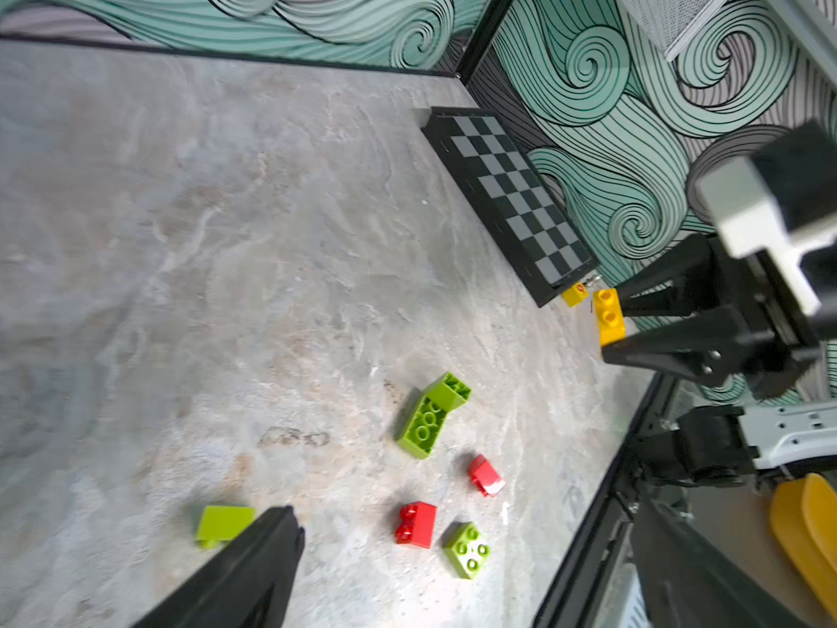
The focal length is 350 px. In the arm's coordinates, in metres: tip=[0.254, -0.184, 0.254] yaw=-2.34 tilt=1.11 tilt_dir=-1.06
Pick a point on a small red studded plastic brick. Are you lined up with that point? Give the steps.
Small red studded plastic brick: pixel (413, 533)
Where the gripper would land if lowered vertically: (303, 544)
Offset right in the image ≈ 0.082 m
Offset up in the image ≈ 0.009 m
Image right, in the arm's axes = (cos(yaw), sin(yaw)) = (cos(-2.34), sin(-2.34)) = (-0.696, -0.718)
Image up, in the arm's axes = (-sin(yaw), cos(yaw)) = (0.718, -0.696)
Move = offset right × image right + offset up × image up = 0.082 × (-0.696, -0.718) + 0.009 × (0.718, -0.696) = (-0.051, -0.065) m
New position = tip + move = (0.254, -0.184) + (-0.051, -0.065) = (0.203, -0.249) m
Length of the move = √((-0.051)² + (-0.065)²) = 0.083 m
Lined up (within 0.02 m)? 0.083 ≥ 0.02, so no
